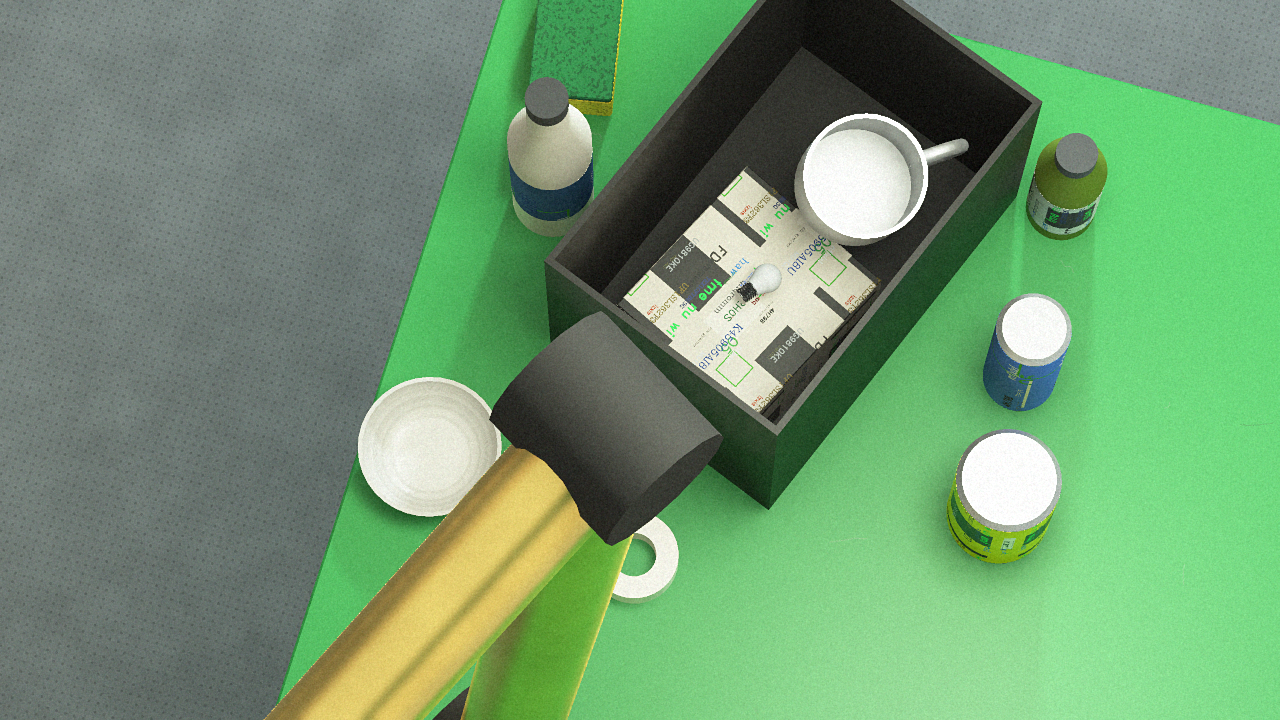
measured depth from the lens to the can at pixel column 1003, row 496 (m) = 3.1
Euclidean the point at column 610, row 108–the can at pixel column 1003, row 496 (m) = 0.4
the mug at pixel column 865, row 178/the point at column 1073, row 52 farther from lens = point at column 1073, row 52
